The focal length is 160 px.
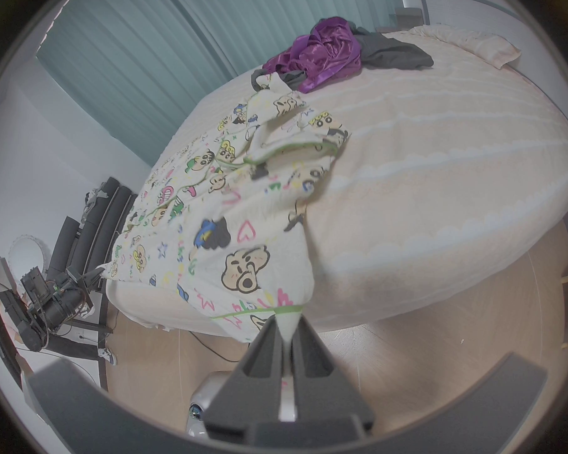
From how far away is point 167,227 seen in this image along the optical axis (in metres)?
0.230

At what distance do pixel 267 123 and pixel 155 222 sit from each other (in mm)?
280

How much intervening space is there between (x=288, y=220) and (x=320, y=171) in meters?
0.061

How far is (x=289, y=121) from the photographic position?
0.237m

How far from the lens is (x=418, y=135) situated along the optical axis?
14.0 centimetres

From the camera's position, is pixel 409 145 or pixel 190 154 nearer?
pixel 409 145

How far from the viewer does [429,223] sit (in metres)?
0.105

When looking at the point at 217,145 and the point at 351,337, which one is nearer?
the point at 217,145

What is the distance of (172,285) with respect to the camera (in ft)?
0.559

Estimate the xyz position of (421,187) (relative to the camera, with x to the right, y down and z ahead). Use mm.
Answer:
(123, -37, 117)

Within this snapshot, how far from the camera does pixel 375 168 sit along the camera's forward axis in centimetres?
14.4

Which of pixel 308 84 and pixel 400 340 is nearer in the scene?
pixel 308 84

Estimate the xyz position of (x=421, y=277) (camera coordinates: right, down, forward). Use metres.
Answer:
(0.117, 0.042, 0.108)

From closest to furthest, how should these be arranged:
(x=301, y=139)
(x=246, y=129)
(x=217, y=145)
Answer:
(x=301, y=139) < (x=246, y=129) < (x=217, y=145)

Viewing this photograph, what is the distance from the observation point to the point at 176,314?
18.3 cm

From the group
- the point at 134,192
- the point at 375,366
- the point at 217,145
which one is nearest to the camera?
the point at 217,145

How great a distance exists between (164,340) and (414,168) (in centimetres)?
118.7

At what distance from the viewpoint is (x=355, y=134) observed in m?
0.176

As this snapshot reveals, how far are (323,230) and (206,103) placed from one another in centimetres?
109.7

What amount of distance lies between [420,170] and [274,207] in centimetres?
14.5

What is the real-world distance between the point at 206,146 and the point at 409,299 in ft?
1.428

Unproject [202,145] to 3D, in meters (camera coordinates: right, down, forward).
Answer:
(-0.199, -0.201, 0.348)

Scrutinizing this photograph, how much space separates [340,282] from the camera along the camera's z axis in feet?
0.409
